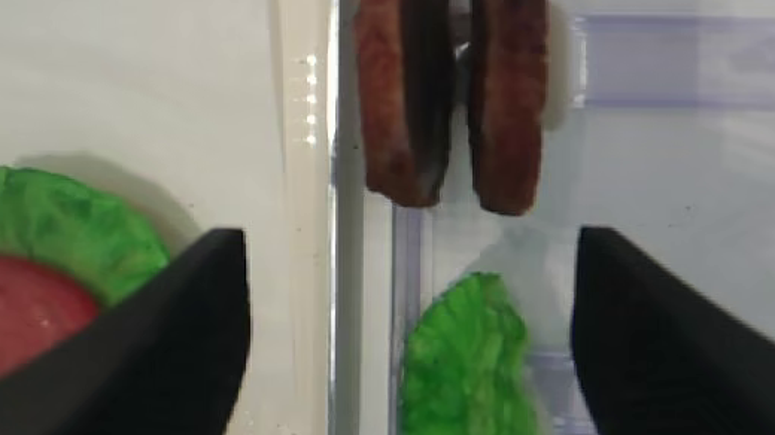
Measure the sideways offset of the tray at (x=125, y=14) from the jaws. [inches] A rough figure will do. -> I'd say 4 in to the left.
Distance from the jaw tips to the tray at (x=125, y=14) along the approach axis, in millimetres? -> The tray at (x=125, y=14): 159 mm.
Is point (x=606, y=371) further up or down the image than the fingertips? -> In the image, point (x=606, y=371) appears further down.
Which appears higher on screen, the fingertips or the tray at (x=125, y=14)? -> In the photo, the tray at (x=125, y=14) appears higher than the fingertips.
